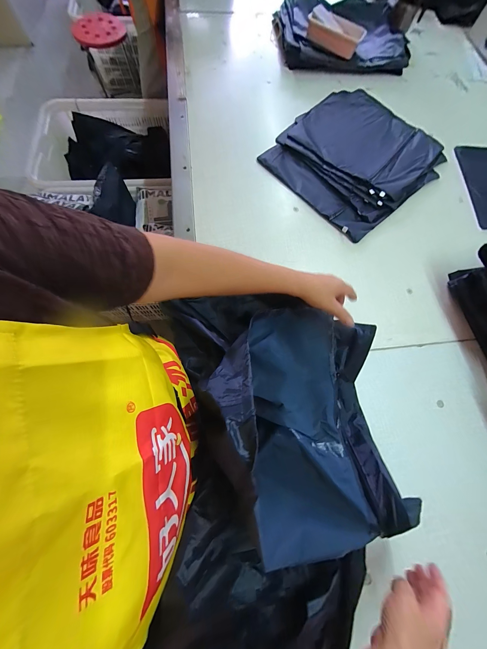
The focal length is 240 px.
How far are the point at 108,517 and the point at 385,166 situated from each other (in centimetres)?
86.4

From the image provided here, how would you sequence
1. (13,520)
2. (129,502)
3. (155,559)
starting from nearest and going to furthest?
(13,520) → (129,502) → (155,559)

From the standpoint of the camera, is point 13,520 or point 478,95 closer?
point 13,520

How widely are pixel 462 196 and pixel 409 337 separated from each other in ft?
1.419

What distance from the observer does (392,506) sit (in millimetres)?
326

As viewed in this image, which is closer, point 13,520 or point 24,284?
point 13,520

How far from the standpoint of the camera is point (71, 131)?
124.0 centimetres

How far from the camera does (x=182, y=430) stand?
27.6 centimetres

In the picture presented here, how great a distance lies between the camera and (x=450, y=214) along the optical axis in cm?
60.5

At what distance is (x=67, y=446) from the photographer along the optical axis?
15.9cm

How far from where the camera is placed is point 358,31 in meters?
0.773

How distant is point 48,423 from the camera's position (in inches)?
6.09

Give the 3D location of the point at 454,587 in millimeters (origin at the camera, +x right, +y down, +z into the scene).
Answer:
(346, 432, 398)

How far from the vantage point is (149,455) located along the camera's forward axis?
0.713 feet

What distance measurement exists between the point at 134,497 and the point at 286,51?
1.145m

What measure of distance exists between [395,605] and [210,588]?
23.5 centimetres

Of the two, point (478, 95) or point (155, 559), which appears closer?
point (155, 559)

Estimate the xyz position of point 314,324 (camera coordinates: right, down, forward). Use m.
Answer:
(0.135, 0.000, 0.463)

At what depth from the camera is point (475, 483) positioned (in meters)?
0.436

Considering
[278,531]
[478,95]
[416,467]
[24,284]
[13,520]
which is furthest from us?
[478,95]

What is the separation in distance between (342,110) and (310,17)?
1.076 feet

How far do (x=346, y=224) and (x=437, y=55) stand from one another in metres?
0.838

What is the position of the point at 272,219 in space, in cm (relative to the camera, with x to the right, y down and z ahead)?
(7.0, -25.6, 59.3)
